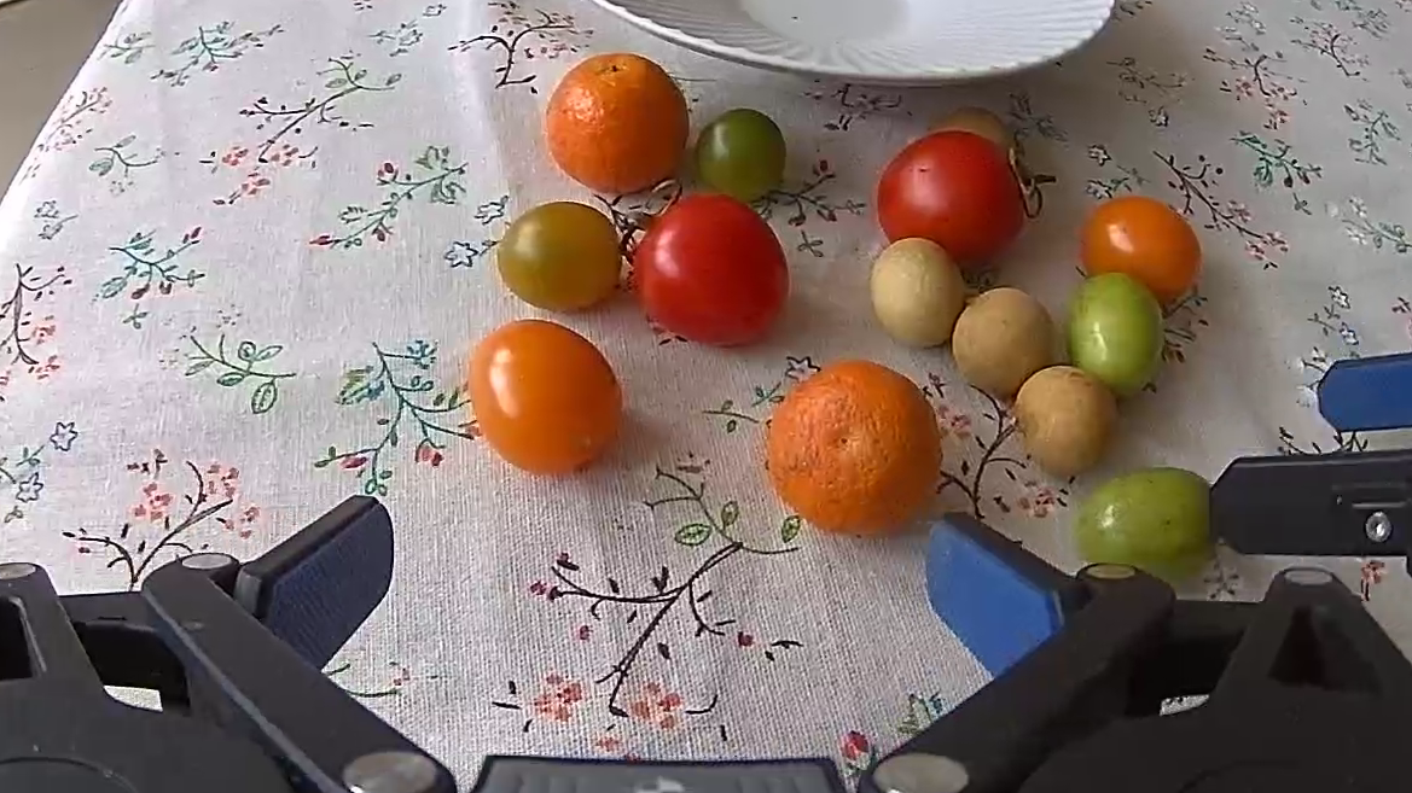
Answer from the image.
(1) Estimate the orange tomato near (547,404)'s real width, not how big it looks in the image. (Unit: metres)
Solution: 0.032
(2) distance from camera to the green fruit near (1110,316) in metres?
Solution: 0.202
